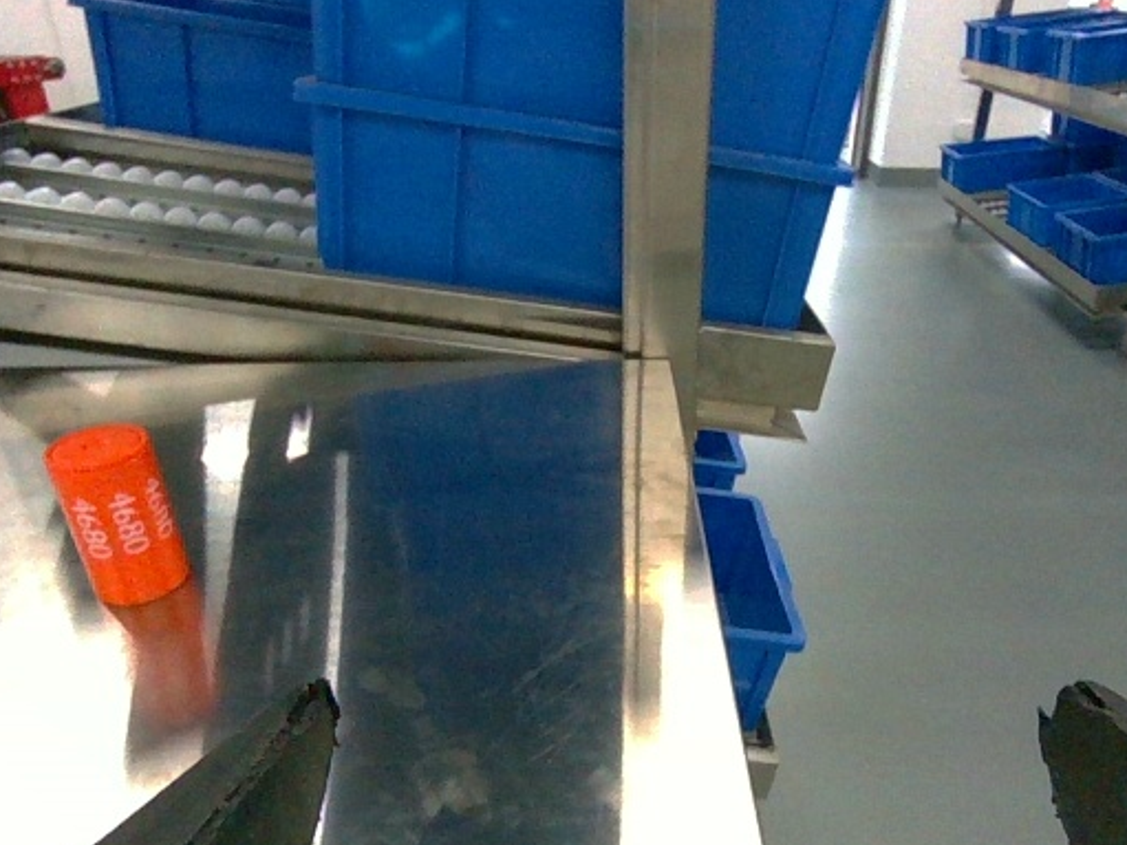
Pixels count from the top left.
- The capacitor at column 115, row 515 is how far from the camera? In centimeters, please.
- about 43.2 centimeters
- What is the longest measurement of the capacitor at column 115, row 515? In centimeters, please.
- about 9.5 centimeters
